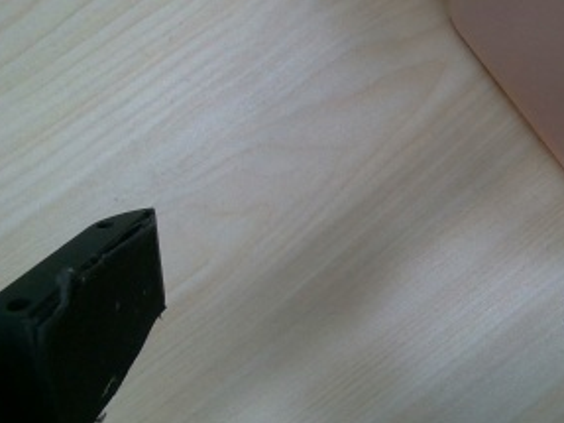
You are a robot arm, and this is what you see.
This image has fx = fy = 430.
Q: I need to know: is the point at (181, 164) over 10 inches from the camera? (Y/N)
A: N
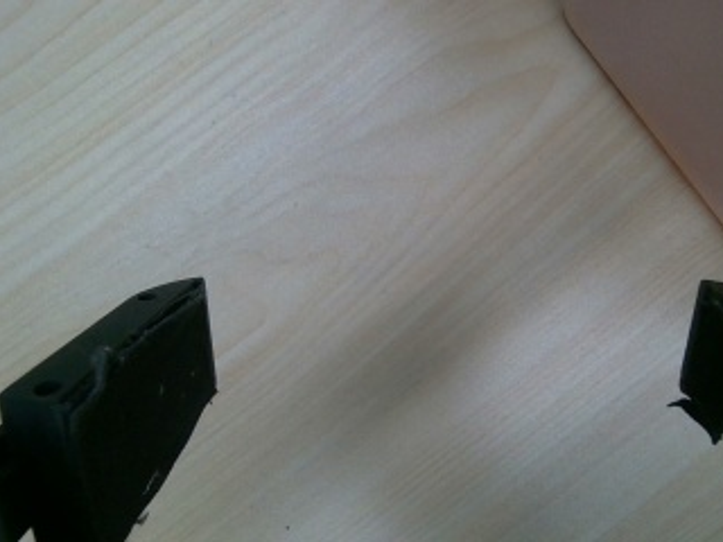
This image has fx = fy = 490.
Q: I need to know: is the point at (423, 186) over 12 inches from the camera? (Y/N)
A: N
